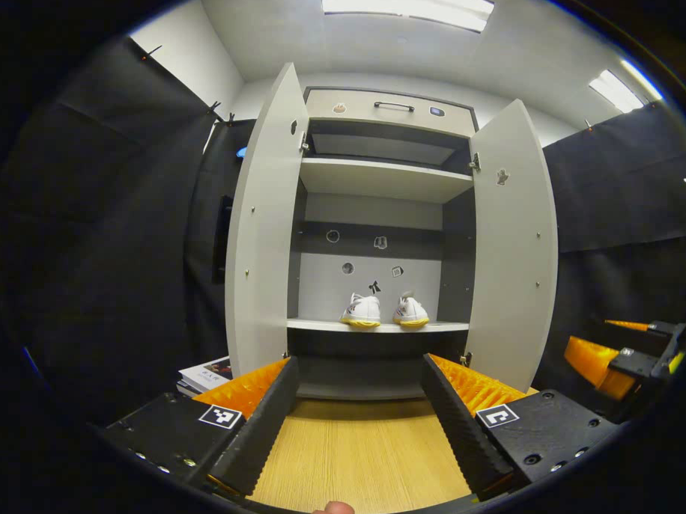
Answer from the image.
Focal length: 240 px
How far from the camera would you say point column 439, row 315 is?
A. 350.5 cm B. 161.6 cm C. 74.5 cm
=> C. 74.5 cm
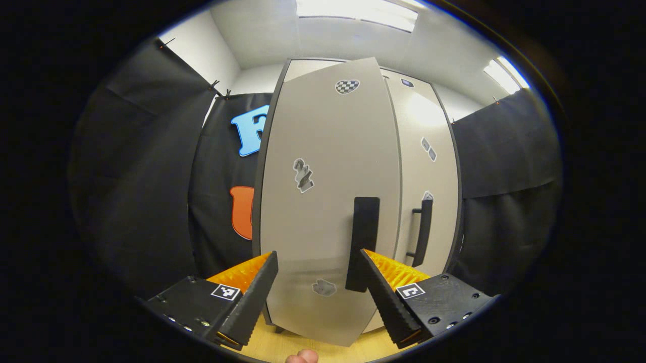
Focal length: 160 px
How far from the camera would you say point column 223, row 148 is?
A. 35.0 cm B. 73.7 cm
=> B. 73.7 cm
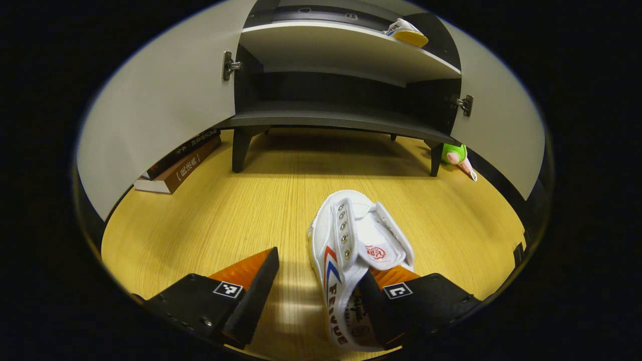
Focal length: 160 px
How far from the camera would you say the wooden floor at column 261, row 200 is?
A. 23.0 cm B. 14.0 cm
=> A. 23.0 cm
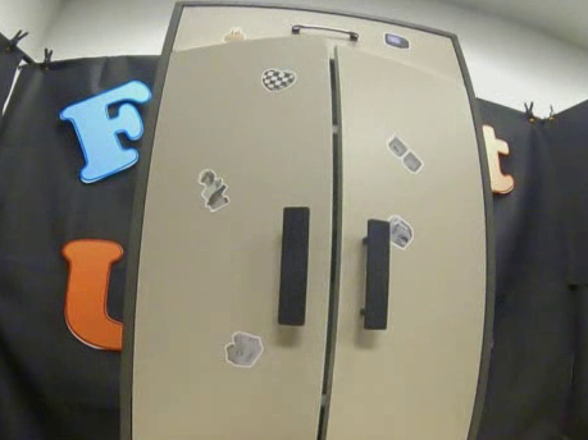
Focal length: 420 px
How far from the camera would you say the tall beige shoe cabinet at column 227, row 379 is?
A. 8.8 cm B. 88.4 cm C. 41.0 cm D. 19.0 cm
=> C. 41.0 cm
